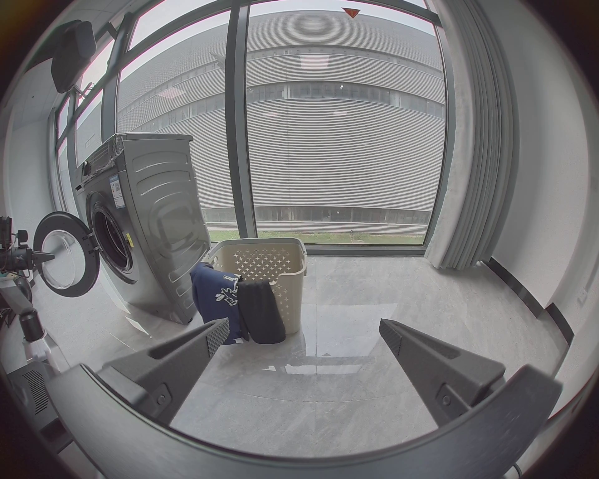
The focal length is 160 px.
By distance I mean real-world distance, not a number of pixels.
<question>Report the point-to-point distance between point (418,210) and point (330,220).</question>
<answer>727 millimetres</answer>
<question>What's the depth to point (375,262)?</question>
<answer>1121 millimetres</answer>
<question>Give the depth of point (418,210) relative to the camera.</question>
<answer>1101 millimetres</answer>
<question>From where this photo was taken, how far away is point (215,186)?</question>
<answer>1089 millimetres</answer>
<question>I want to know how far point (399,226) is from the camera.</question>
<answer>1177 millimetres</answer>
